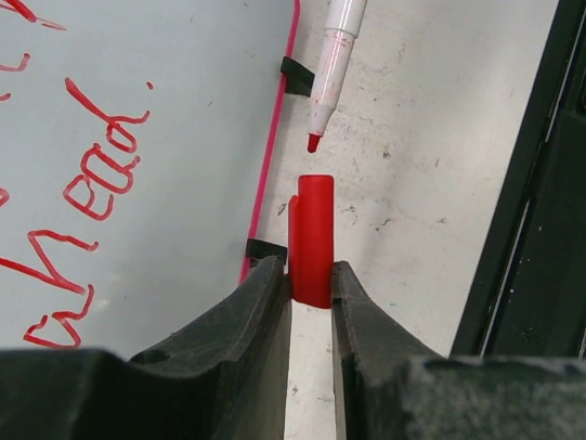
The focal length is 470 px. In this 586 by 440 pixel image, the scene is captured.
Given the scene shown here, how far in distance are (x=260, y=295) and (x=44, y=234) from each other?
165mm

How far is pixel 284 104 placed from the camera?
38.5 centimetres

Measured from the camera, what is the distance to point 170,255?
0.280 metres

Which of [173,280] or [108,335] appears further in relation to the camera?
[173,280]

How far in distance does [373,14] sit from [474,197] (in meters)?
0.187

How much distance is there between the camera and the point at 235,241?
0.316m

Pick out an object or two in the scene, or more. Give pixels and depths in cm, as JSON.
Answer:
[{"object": "red cap", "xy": [312, 234], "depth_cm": 13.5}]

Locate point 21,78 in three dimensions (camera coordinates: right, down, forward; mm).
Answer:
(-126, -66, 224)

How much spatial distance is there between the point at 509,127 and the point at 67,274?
0.343m

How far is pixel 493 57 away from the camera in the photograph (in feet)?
1.313

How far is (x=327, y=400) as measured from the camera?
12.81 inches

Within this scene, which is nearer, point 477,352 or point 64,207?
point 64,207

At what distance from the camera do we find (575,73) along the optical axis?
15.42 inches

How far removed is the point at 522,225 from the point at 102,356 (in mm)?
380

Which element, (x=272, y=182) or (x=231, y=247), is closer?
(x=231, y=247)

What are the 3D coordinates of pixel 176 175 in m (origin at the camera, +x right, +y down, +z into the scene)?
(-0.069, -0.027, 0.284)

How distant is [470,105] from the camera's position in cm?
38.7

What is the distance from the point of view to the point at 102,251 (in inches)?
9.87
